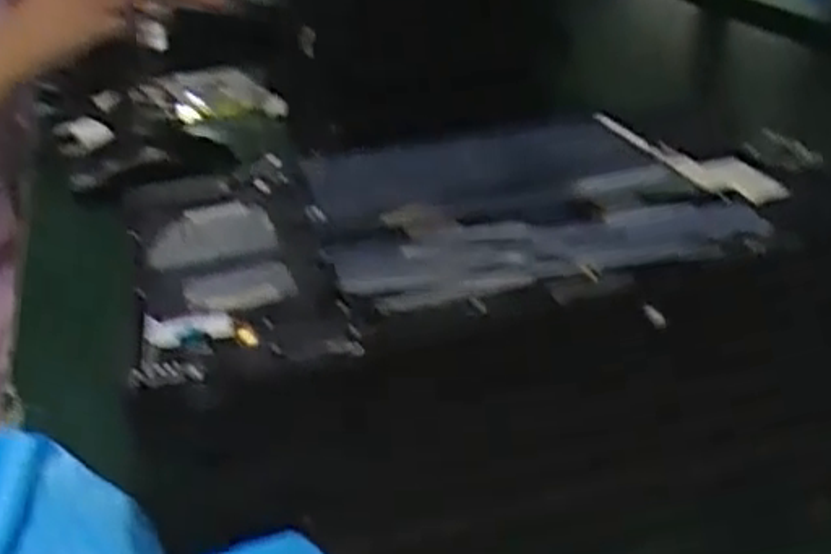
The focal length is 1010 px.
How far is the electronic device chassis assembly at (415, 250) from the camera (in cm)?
35.1
